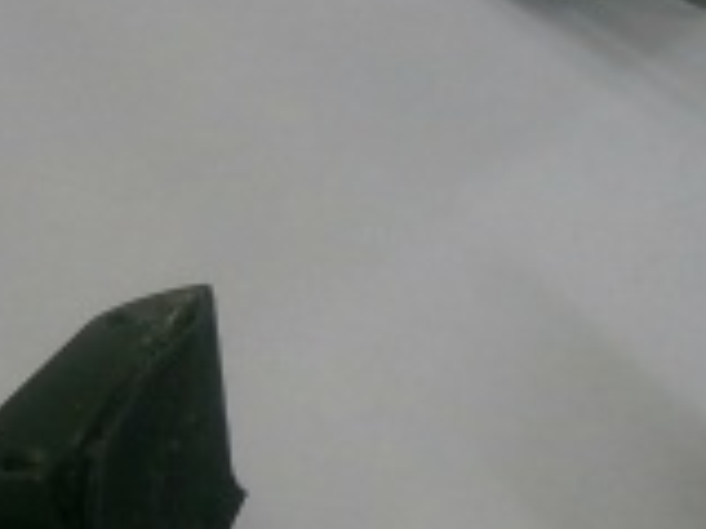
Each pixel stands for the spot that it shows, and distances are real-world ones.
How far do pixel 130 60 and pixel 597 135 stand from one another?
0.116 metres

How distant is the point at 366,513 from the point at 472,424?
2.2 centimetres

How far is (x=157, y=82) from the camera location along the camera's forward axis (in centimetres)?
22.8

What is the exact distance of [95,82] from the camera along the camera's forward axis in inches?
9.30

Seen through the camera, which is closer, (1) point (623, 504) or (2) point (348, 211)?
(1) point (623, 504)

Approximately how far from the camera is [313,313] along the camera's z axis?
175mm

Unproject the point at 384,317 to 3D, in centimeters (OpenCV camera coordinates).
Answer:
(0.6, 0.9, 16.8)

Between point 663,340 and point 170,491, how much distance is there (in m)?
0.087

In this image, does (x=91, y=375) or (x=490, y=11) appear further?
(x=490, y=11)

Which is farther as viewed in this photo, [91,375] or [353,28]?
[353,28]

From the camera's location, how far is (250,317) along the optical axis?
0.180 m

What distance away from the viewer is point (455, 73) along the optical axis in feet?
0.637

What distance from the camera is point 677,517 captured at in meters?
0.129

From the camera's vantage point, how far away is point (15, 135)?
0.237 m

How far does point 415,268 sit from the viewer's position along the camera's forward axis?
17.1 cm

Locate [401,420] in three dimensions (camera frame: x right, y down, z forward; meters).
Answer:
(0.008, 0.025, 0.155)

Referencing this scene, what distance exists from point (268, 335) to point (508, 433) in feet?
0.165

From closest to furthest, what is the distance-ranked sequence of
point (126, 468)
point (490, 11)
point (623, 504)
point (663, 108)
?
point (126, 468) < point (623, 504) < point (663, 108) < point (490, 11)

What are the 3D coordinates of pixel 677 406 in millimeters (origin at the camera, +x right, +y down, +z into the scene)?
(48, 21, 138)

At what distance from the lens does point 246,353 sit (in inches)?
6.90

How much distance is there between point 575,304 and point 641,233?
1.7 centimetres

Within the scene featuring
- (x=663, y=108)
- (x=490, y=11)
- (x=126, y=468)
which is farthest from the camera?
(x=490, y=11)
